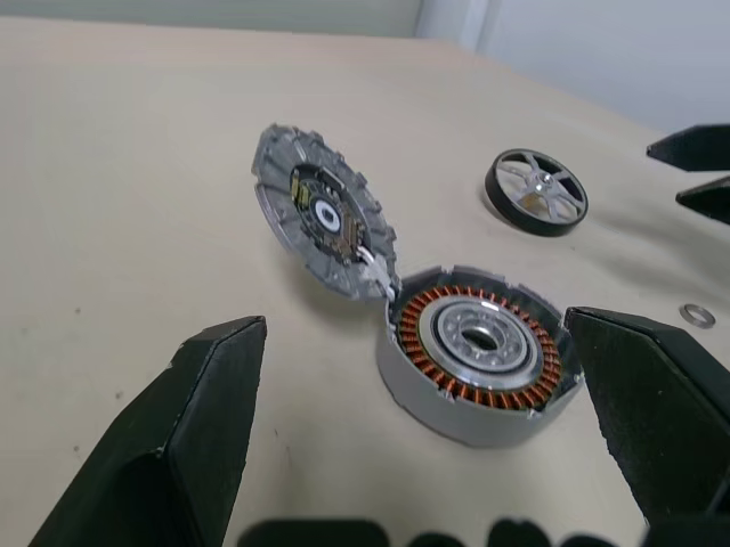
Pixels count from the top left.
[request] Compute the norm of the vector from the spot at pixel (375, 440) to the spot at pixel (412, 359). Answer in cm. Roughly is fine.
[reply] I get 3 centimetres.
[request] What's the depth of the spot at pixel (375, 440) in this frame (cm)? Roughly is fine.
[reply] Estimated at 17 centimetres.
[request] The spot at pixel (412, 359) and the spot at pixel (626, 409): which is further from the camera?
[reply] The spot at pixel (412, 359) is farther.
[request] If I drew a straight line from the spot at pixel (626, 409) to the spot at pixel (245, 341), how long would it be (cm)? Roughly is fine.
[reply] It's about 7 centimetres.
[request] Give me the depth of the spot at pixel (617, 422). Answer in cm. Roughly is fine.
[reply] It's 8 centimetres away.
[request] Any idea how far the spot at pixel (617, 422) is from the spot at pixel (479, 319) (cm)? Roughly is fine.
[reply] That's roughly 12 centimetres.
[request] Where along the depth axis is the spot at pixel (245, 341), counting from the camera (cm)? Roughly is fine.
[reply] It's roughly 9 centimetres from the lens.
